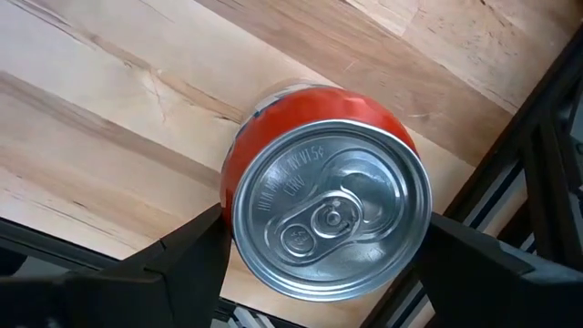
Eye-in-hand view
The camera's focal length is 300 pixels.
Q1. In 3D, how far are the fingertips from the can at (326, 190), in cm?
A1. Approximately 3.1cm.

